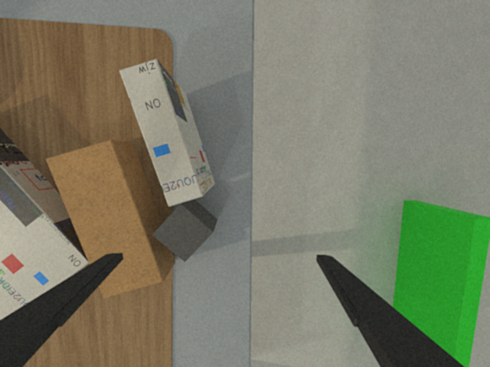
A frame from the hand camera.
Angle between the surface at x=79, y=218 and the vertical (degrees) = 90
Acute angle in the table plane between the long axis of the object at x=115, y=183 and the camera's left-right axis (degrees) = 74
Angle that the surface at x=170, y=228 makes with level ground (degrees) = 0
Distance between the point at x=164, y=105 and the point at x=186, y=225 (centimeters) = 9
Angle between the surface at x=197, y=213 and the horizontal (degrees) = 89
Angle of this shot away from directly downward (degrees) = 7
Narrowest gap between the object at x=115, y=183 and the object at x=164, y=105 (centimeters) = 4
